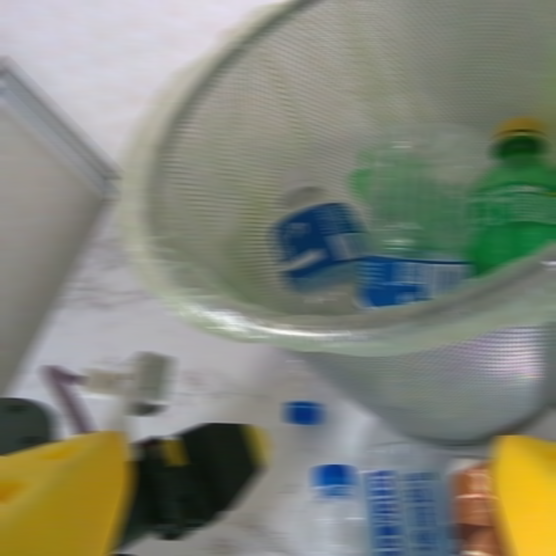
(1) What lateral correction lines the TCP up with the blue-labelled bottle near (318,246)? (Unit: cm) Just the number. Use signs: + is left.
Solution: -0.5
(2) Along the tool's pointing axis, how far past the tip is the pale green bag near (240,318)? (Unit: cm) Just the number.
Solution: 8.2
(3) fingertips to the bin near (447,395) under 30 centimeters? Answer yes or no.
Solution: Yes.
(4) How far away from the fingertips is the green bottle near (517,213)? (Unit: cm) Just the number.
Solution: 22.9
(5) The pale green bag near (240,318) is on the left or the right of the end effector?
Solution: left
